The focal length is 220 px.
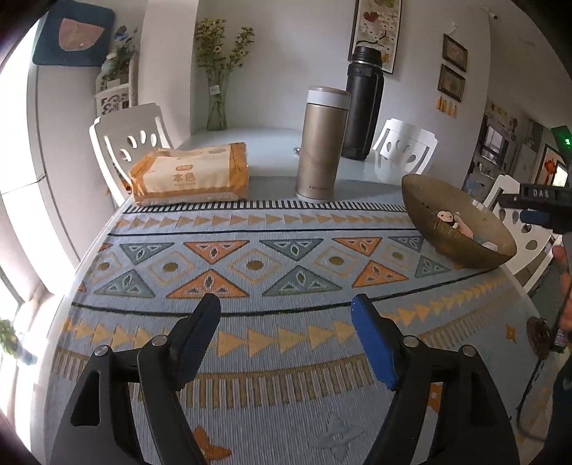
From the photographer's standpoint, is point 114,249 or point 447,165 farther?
point 447,165

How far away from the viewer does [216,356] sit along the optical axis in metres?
0.158

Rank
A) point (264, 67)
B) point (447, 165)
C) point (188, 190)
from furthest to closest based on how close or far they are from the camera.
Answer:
point (447, 165)
point (264, 67)
point (188, 190)

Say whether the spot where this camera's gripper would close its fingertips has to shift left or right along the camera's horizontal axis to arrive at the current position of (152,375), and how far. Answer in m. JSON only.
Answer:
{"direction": "left", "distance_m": 0.042}

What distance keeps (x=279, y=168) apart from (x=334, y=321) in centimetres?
38.6

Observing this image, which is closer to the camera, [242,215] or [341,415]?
[341,415]

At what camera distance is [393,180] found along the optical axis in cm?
55.6

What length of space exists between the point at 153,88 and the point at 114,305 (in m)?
0.871

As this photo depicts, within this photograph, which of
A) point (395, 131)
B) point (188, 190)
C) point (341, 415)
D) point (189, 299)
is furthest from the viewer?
point (395, 131)

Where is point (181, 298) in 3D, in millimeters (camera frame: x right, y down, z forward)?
(-102, 60, 199)

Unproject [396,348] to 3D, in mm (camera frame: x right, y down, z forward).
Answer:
(43, 42, 68)

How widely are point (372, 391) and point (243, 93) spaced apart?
108.3 cm

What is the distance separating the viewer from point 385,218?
367mm

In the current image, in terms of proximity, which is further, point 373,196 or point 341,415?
point 373,196

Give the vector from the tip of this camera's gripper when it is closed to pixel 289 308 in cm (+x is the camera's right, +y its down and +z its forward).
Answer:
(0.5, 3.2, 7.6)

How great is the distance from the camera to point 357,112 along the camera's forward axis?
0.559 meters

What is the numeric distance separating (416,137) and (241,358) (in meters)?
0.968

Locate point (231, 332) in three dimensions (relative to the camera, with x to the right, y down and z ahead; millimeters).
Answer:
(-46, 82, 178)

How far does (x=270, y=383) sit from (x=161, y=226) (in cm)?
25.6

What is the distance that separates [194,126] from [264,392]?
37.60 inches

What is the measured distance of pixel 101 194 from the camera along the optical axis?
785 millimetres

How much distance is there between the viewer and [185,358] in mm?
66

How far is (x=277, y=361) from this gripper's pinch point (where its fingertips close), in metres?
0.073

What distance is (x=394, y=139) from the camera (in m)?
0.858

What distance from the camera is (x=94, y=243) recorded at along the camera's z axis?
0.774ft

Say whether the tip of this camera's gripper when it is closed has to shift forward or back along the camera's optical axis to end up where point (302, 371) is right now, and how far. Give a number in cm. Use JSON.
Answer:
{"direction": "forward", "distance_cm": 2.6}

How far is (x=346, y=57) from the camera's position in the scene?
0.767m
